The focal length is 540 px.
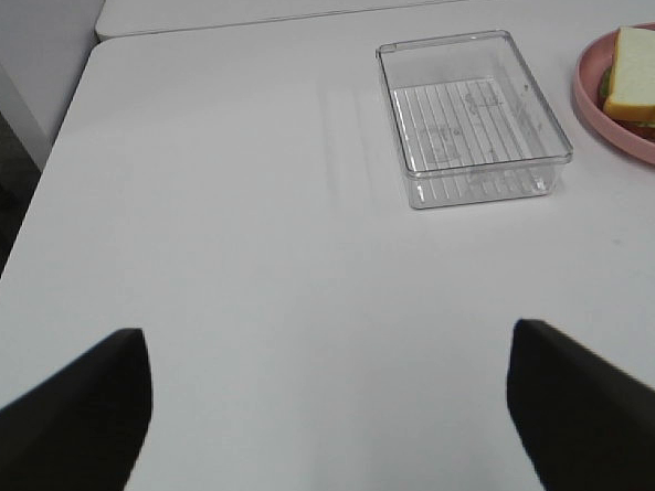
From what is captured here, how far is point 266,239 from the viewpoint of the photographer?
1.521ft

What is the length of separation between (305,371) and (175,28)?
50.8cm

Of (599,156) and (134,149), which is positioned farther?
(134,149)

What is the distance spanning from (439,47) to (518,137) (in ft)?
0.40

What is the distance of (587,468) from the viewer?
92mm

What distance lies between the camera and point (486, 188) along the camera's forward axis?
0.46 meters

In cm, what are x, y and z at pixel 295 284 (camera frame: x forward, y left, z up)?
(43.4, 2.5, -3.1)

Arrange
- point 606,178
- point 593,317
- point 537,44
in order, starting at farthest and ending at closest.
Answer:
point 537,44
point 606,178
point 593,317

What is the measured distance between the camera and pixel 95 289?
0.45m

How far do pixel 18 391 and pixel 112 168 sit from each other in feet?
0.74

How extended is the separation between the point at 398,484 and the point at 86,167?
0.41m

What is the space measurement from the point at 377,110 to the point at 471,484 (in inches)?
14.21

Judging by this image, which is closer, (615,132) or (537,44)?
(615,132)

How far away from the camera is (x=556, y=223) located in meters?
0.45

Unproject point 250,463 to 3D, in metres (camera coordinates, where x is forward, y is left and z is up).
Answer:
(0.352, 0.049, -0.137)

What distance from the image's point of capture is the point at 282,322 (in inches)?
16.25

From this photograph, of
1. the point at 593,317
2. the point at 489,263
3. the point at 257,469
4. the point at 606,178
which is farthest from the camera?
the point at 606,178

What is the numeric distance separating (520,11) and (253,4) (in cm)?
33.9

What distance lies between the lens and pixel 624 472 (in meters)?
0.08

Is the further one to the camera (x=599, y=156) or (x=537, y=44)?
(x=537, y=44)

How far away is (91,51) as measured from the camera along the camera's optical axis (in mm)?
692

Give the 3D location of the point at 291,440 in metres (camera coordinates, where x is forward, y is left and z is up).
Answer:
(0.359, 0.023, -0.125)

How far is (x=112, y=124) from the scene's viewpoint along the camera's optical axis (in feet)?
1.89
